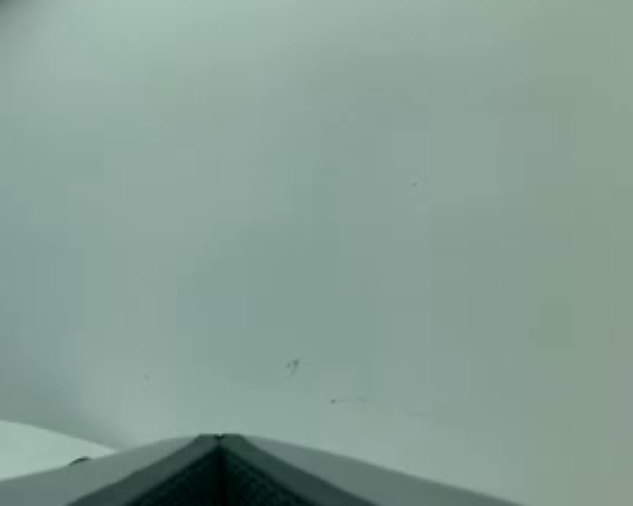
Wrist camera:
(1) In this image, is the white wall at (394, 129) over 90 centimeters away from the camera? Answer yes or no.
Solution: No
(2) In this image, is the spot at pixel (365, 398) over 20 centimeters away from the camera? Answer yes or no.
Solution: Yes
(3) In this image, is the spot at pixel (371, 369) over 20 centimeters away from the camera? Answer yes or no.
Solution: Yes
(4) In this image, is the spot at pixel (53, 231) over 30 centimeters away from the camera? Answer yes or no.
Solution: Yes
